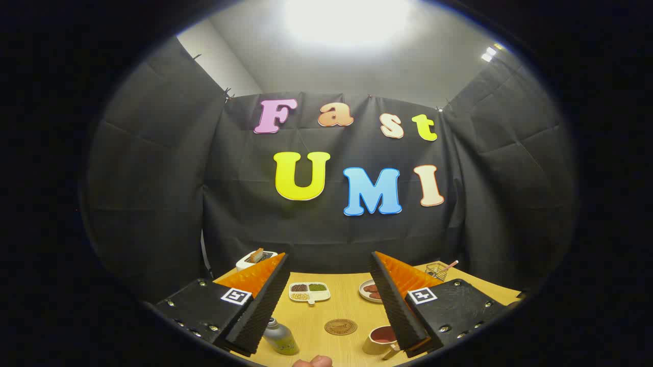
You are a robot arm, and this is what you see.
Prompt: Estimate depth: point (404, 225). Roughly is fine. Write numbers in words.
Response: eight hundred sixty-two millimetres

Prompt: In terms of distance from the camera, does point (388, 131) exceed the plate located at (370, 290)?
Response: yes

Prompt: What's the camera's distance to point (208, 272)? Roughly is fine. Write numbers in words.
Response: six hundred sixty-six millimetres

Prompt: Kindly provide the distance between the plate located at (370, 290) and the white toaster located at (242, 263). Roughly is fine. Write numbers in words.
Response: four hundred seventy-two millimetres

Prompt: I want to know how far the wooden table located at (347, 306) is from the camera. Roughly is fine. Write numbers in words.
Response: four hundred twenty-seven millimetres

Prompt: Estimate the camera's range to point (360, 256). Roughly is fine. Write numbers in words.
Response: eight hundred seven millimetres

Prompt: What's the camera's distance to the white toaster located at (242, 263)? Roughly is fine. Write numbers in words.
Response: four hundred fifty-five millimetres

